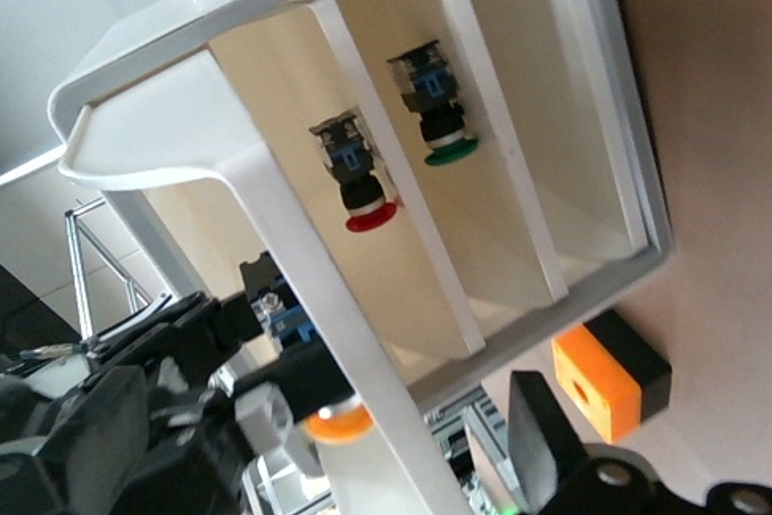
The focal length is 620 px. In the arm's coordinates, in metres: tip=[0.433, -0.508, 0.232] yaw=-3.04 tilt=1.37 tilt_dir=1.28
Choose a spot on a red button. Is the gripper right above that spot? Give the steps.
Red button: at (359, 183)
Going straight down, the gripper lands: right of the picture
Gap right in the picture ≈ -0.119 m
Gap up in the picture ≈ -0.219 m
Picture right, in the arm's axes = (cos(yaw), sin(yaw)) = (cos(-3.04), sin(-3.04)) = (-0.995, -0.101)
Picture up, in the arm's axes = (-sin(yaw), cos(yaw)) = (0.101, -0.995)
Move = gap right × picture right + gap up × picture up = -0.119 × (-0.995, -0.101) + (-0.219) × (0.101, -0.995) = (0.096, 0.230) m
New position = tip + move = (0.433, -0.508) + (0.096, 0.230) = (0.529, -0.278) m
Length of the move = √(0.096² + 0.230²) = 0.249 m
Lined up (within 0.02 m)? 0.249 ≥ 0.02, so no
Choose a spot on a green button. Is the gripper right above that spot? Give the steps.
Green button: at (437, 120)
Going straight down, the gripper lands: right of the picture
Gap right in the picture ≈ -0.124 m
Gap up in the picture ≈ -0.195 m
Picture right, in the arm's axes = (cos(yaw), sin(yaw)) = (cos(-3.04), sin(-3.04)) = (-0.995, -0.101)
Picture up, in the arm's axes = (-sin(yaw), cos(yaw)) = (0.101, -0.995)
Move = gap right × picture right + gap up × picture up = -0.124 × (-0.995, -0.101) + (-0.195) × (0.101, -0.995) = (0.104, 0.207) m
New position = tip + move = (0.433, -0.508) + (0.104, 0.207) = (0.537, -0.301) m
Length of the move = √(0.104² + 0.207²) = 0.232 m
Lined up (within 0.02 m)? 0.232 ≥ 0.02, so no
